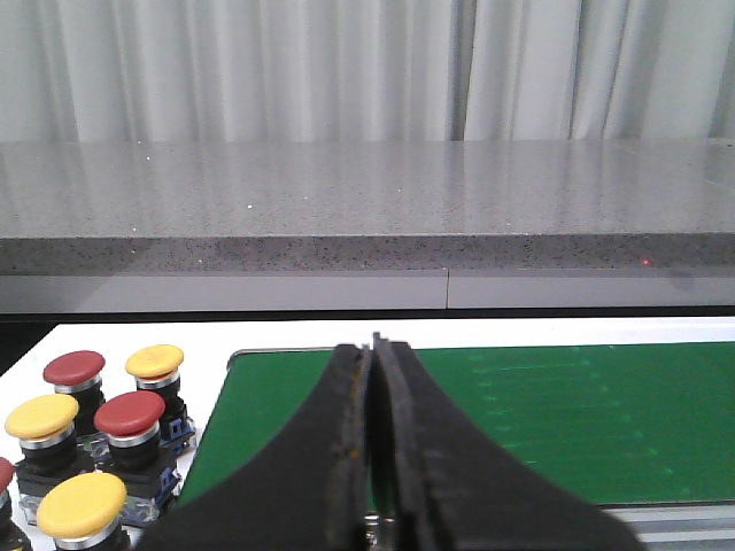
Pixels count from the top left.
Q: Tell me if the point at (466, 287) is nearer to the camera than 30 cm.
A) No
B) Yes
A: A
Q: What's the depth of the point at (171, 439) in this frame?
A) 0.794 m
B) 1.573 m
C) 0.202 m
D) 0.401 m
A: D
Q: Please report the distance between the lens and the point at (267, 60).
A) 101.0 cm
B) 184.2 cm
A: A
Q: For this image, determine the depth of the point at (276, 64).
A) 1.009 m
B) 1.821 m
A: A
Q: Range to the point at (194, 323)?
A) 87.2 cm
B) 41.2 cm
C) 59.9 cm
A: C
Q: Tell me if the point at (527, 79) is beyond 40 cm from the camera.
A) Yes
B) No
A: A
